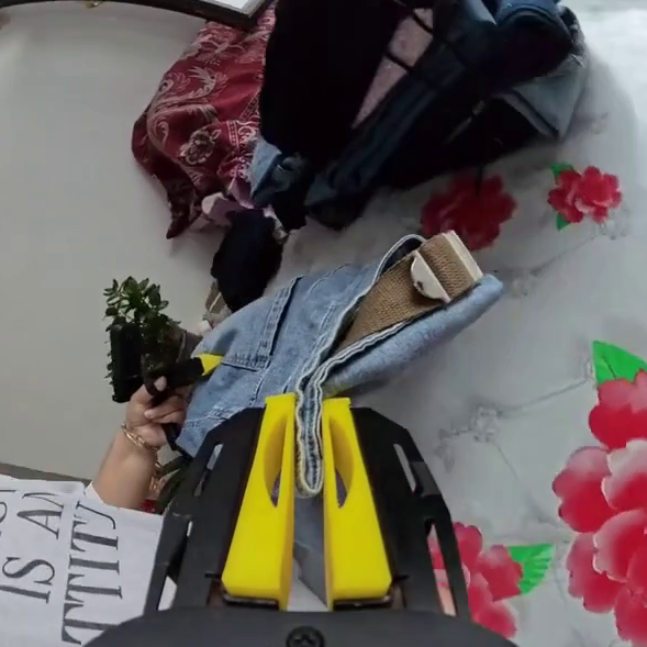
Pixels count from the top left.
- depth from camera for point (562,420)
Use a full sentence.
- Measured from the camera, point (562,420) is 20 centimeters away.
- need distance point (40,288) to point (513,251)
Use a full sentence.
- The actual distance between point (40,288) and point (513,251) is close to 157 centimeters.
- Depth reading at point (279,186)? Use a full sentence.
- The distance between the lens and point (279,186) is 61 centimeters.
- Is it the case that point (513,251) is closer to the camera than point (37,286)? Write 1 for yes and 0 for no.
- 1
- Give an estimate of the distance between point (37,286) and point (279,186). Use a full sentence.
- Point (37,286) and point (279,186) sit about 119 centimeters from each other.
- What's the depth of point (530,468) in this frame? Use a full sentence.
- Seen from the camera, point (530,468) lies at a depth of 20 centimeters.
- How far back from the lens is point (494,155)? Use a full sentence.
- Looking through the camera, point (494,155) is about 34 centimeters away.
- Quick check: how far is point (562,420) from point (530,468)? Use a full sentence.
- As the crow flies, point (562,420) to point (530,468) is 5 centimeters.
